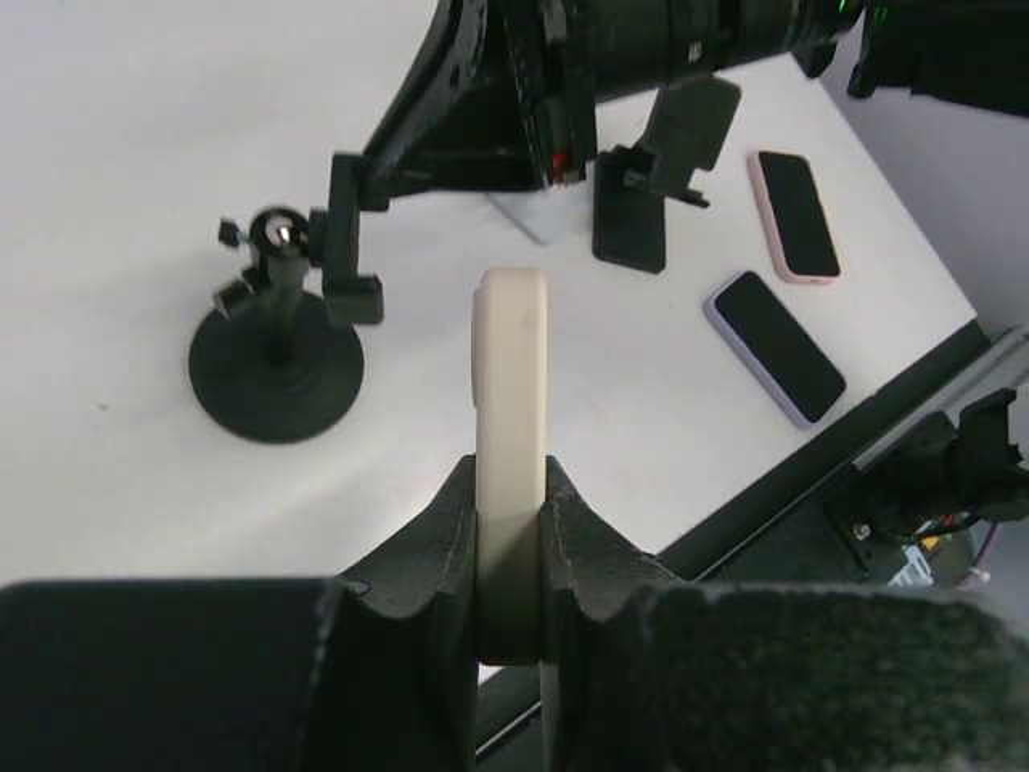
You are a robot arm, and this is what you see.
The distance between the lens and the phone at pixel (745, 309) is 57.7 cm.
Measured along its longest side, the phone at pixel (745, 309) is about 14.8 cm.
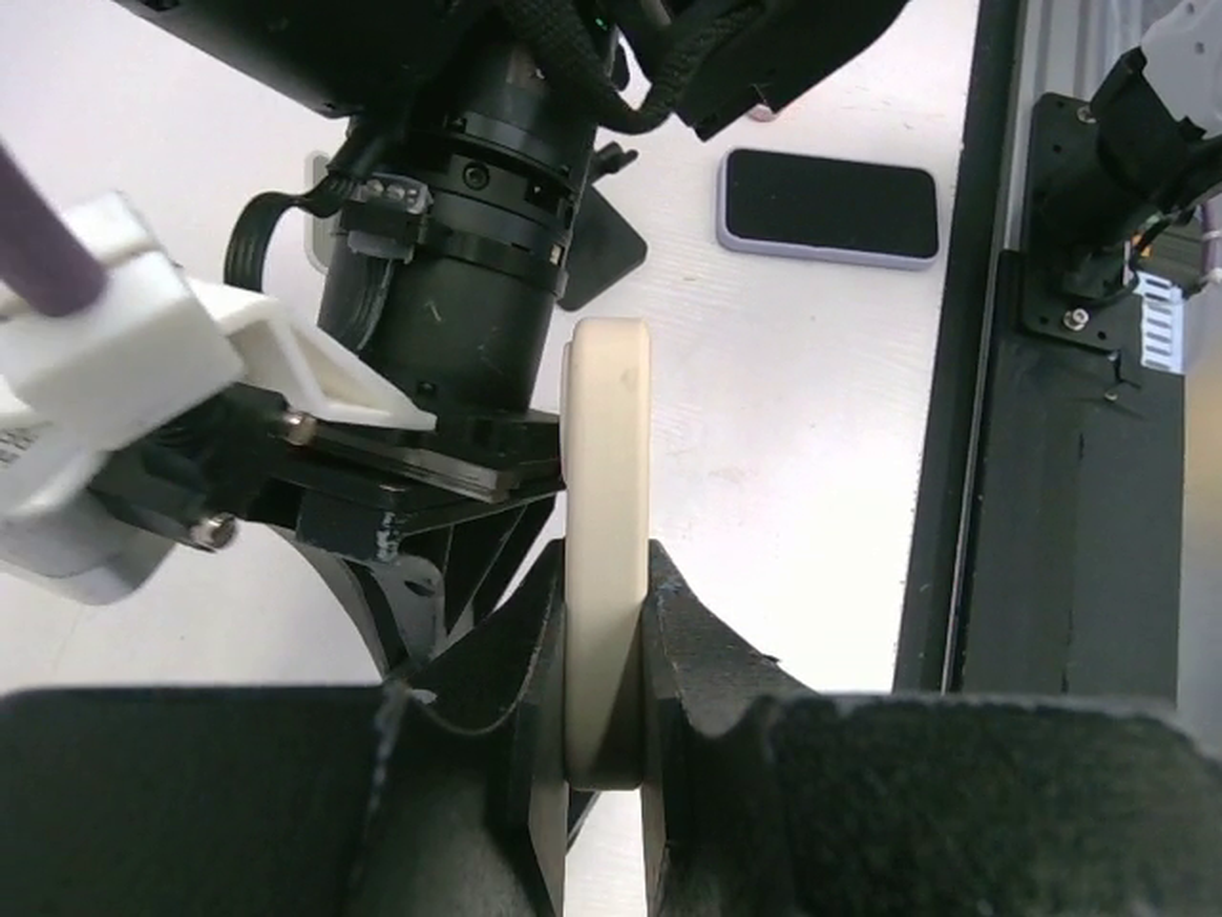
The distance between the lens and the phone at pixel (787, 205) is 49.5 cm.
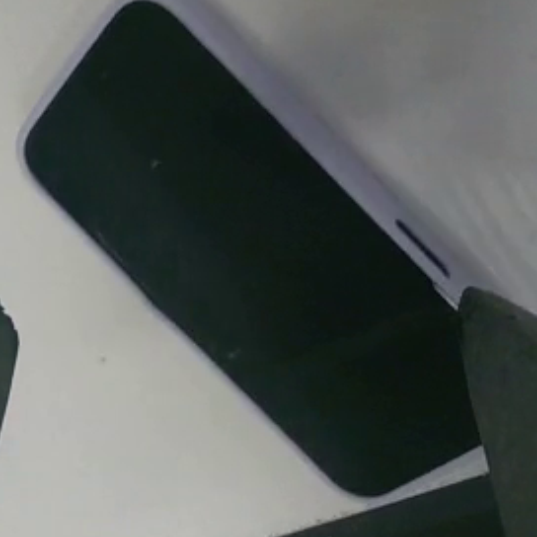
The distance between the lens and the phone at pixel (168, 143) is 20.1 cm.
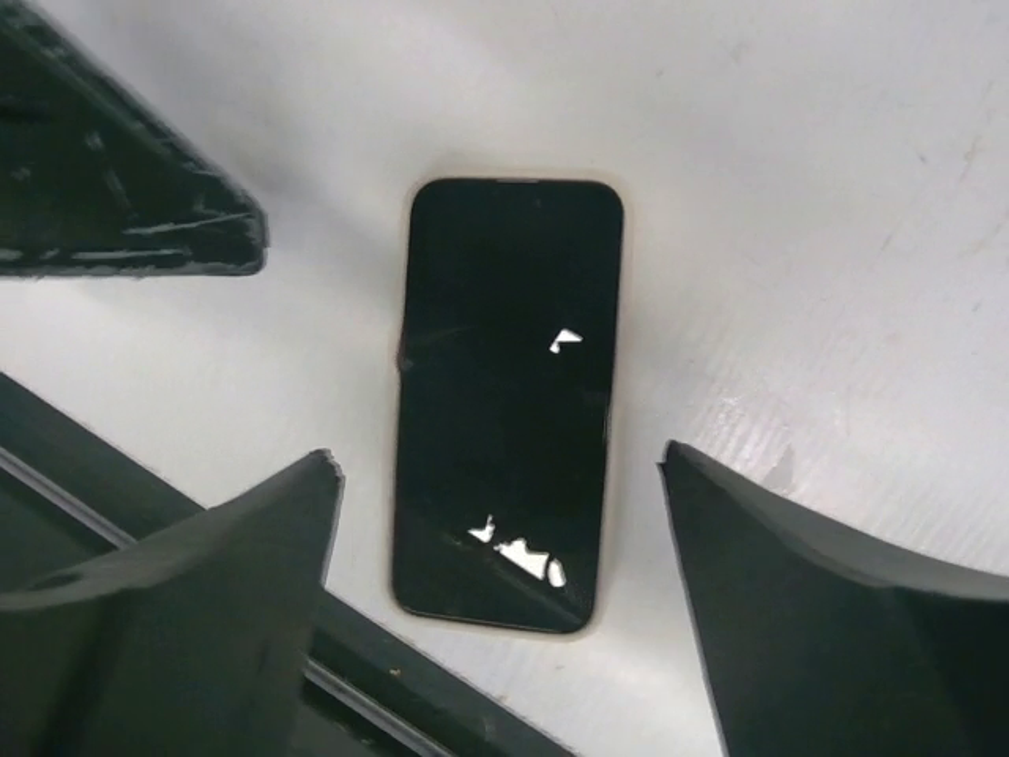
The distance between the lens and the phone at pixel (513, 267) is 20.4 cm.
